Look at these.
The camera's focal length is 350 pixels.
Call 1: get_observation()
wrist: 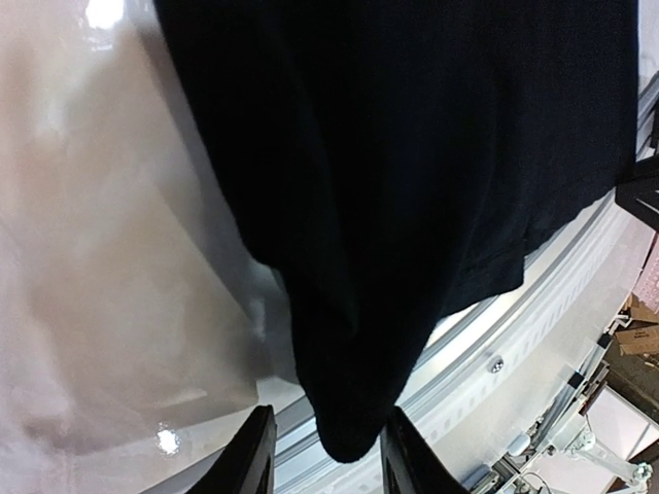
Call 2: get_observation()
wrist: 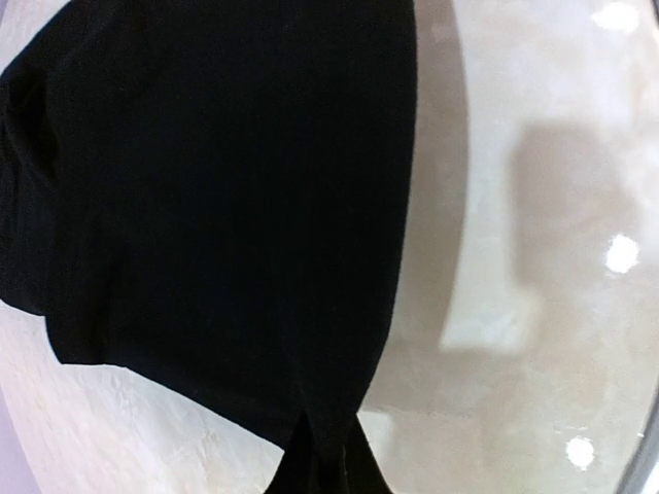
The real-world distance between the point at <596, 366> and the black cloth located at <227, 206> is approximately 15.7 cm.
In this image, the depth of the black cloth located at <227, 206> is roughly 13.9 cm.
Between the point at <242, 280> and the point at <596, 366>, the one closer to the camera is the point at <596, 366>.
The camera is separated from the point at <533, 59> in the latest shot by 9.7 cm.
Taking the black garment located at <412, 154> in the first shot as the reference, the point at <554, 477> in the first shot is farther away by 214.0 cm.
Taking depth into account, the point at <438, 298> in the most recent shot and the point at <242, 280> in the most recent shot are 7.6 cm apart.
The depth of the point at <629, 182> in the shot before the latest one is 16.7 cm.
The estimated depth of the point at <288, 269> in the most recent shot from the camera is 12.9 cm.
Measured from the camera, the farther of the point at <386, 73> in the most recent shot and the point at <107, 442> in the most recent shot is the point at <107, 442> in the most recent shot.
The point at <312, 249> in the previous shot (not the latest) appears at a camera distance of 6.5 cm.
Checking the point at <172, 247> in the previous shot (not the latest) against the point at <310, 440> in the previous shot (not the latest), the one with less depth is the point at <172, 247> in the previous shot (not the latest).
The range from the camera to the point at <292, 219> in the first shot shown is 6.3 cm.
